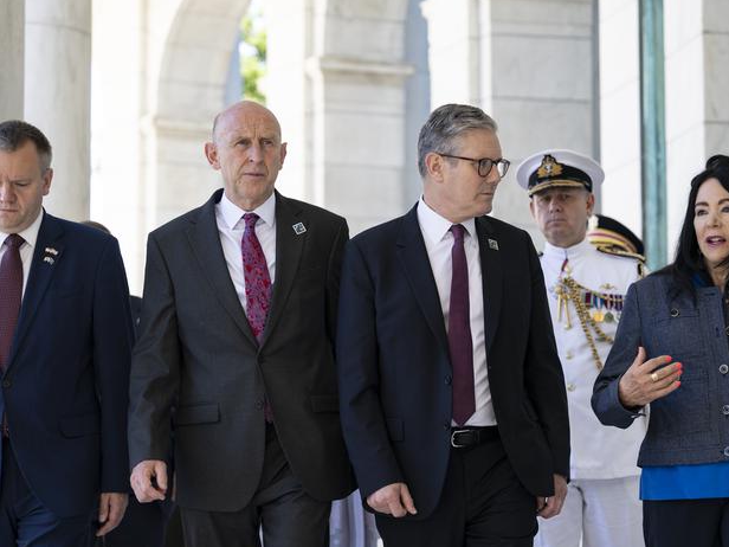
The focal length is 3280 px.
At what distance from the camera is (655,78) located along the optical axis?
19.4 meters

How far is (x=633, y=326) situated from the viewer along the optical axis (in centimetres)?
1102

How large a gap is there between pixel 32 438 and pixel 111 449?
0.35 meters

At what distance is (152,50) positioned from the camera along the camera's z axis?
45.8m

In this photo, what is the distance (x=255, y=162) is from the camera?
1127cm

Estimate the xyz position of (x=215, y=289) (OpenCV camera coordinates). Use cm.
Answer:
(-50, 5, 1110)

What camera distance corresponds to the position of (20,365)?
10929mm

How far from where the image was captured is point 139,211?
46.3 metres

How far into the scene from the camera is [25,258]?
11289 mm

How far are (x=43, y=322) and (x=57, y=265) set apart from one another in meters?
0.28

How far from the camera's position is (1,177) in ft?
36.3

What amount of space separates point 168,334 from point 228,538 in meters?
0.72

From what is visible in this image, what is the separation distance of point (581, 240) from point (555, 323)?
542mm

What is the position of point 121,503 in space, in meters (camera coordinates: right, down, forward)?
(-0.82, 0.78, 11.14)

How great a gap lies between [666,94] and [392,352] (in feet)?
27.6

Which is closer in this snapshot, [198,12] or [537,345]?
[537,345]

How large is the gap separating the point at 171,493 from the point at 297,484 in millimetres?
1531

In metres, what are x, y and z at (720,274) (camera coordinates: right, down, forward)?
(1.18, 0.00, 10.90)

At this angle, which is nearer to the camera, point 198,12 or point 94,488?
point 94,488

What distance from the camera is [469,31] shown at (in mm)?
25621
